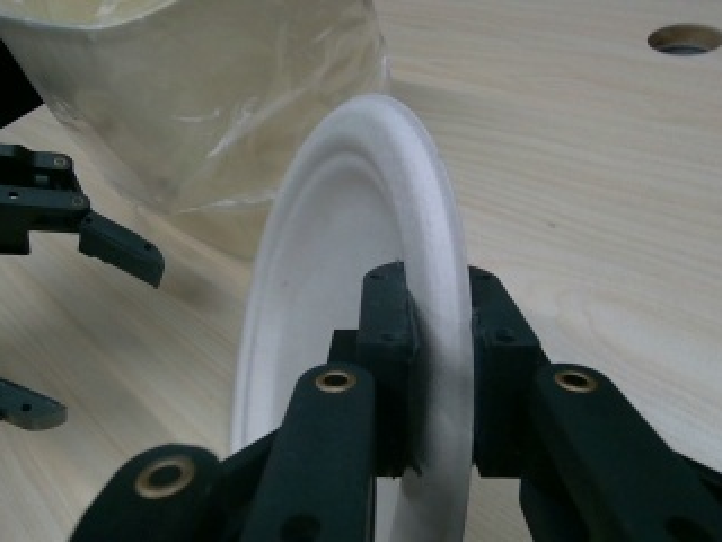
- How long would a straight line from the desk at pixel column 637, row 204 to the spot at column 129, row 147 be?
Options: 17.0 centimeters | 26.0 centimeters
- 26.0 centimeters
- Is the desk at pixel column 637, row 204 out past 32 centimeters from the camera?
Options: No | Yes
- No
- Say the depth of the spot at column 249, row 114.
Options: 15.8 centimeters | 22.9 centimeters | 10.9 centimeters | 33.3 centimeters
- 22.9 centimeters
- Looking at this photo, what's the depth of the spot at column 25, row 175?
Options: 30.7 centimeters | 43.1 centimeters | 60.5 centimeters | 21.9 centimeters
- 21.9 centimeters
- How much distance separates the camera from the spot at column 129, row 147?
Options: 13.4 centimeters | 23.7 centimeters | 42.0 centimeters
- 23.7 centimeters
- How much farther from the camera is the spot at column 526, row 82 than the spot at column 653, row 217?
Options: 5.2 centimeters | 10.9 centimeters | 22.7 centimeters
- 10.9 centimeters
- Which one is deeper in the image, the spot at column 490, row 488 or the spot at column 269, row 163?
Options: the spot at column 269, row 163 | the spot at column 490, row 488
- the spot at column 269, row 163
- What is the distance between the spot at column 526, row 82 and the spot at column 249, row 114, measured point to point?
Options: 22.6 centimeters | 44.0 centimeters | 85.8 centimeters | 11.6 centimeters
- 22.6 centimeters
